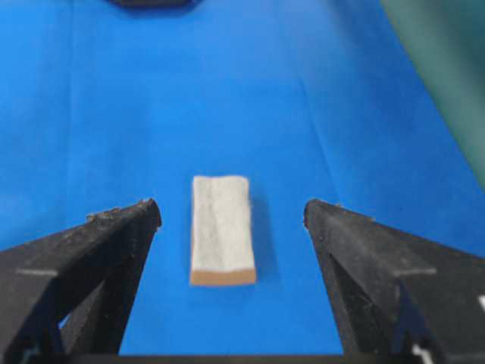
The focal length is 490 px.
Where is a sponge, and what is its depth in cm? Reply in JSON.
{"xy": [221, 230], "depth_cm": 44.9}
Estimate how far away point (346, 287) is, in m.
0.13
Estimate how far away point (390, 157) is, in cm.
55.1
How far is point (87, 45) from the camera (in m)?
0.65
